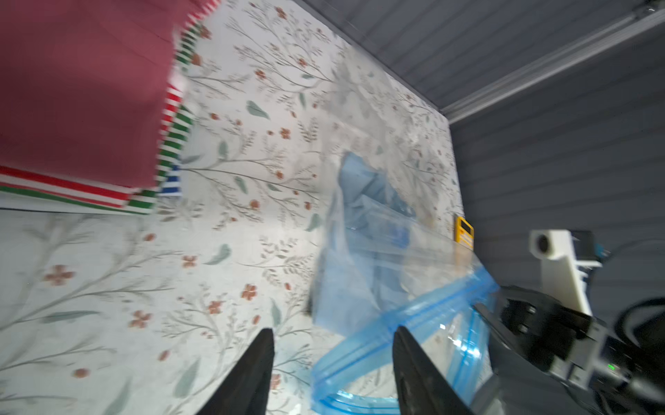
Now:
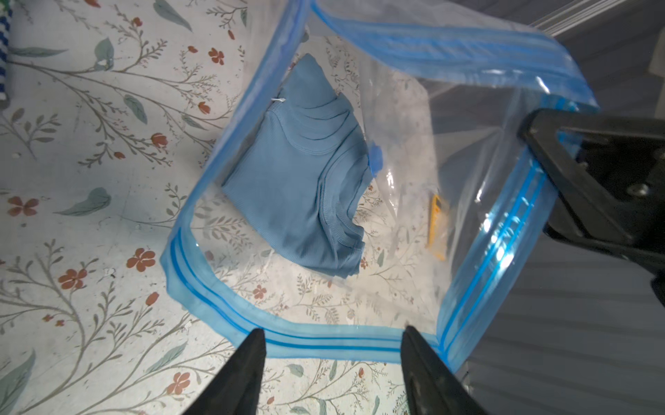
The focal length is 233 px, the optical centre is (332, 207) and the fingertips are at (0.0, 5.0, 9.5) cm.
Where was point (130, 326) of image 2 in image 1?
[245, 339]
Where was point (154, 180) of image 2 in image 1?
[253, 234]
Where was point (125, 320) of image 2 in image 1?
[242, 335]
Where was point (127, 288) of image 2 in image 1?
[242, 312]
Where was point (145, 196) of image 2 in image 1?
[248, 246]
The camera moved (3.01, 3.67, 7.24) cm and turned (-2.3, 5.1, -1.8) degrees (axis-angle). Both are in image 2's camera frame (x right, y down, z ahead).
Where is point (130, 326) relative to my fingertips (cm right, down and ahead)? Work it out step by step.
Match in image 1: (245, 339)
Lens distortion: small
Corrected for the turn = (245, 339) rotated by (2.3, -5.1, 1.8) degrees = (219, 329)
Shift in x = 219 - 130 = 89 px
Pixels from centre = 219 - 332 = -113 px
Depth = (focal length * move right - pixels from centre * move ahead) / shift = (233 * 3.01 - (-113) * 7.24) / 89 = (701.33 - (-818.12)) / 89 = 1519.45 / 89 = 17.1 cm
Right of the camera ≈ -14.8 cm
Down from the camera ≈ 8.2 cm
Offset = (right, down, depth) - fingertips = (-14.8, 8.2, 17.1) - (0.0, 5.0, 9.5) = (-14.8, 3.2, 7.6) cm
Between the fingers? no
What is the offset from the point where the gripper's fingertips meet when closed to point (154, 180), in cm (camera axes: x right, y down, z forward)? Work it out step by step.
Match in image 1: (253, 234)
Lens distortion: small
Corrected for the turn = (253, 234) rotated by (2.3, -5.1, 1.8) degrees = (229, 222)
Shift in x = 229 - 154 = 75 px
Pixels from centre = 229 - 332 = -103 px
Depth = (focal length * move right - pixels from centre * move ahead) / shift = (233 * 3.01 - (-103) * 7.24) / 75 = (701.33 - (-745.72)) / 75 = 1447.05 / 75 = 19.3 cm
Right of the camera = (x - centre x) * depth / focal length = (154 - 332) * 19.3 / 233 = -14.7 cm
Down from the camera = (y - centre y) * depth / focal length = (180 - 207) * 19.3 / 233 = -2.2 cm
Offset = (right, down, depth) - fingertips = (-14.7, -2.2, 19.3) - (0.0, 5.0, 9.5) = (-14.7, -7.2, 9.8) cm
Between the fingers? no
